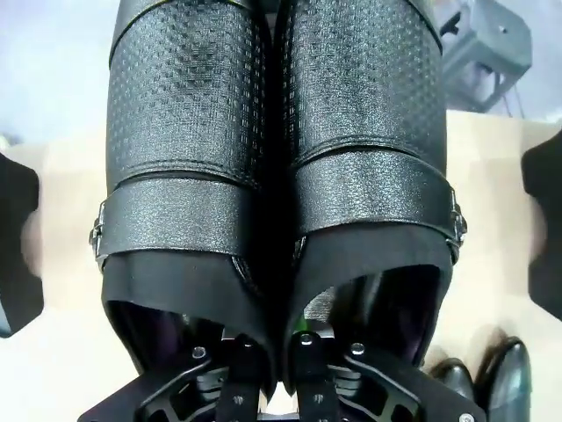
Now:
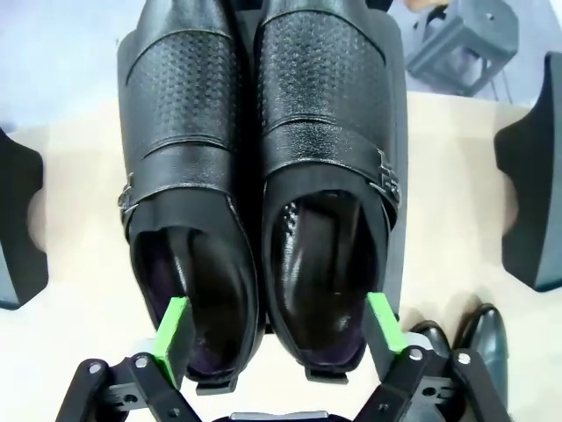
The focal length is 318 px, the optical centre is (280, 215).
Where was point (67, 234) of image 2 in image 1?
[62, 260]
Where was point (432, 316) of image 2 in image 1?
[455, 352]
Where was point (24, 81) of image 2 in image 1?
[31, 95]
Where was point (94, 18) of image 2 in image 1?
[102, 33]
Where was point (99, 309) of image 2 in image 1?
[96, 340]
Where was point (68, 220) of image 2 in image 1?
[64, 245]
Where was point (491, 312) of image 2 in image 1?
[517, 346]
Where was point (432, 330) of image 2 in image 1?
[455, 368]
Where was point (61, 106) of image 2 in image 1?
[69, 122]
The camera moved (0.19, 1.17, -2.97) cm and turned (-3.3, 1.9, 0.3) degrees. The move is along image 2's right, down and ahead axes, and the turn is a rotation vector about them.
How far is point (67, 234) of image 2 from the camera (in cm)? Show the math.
Same point in image 1: (62, 260)
Lens distortion: too large to triangulate
Depth by eye ≈ 31.3 cm
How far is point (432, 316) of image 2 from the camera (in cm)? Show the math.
Same point in image 1: (455, 352)
Lens distortion: too large to triangulate
Depth by eye ≈ 31.6 cm
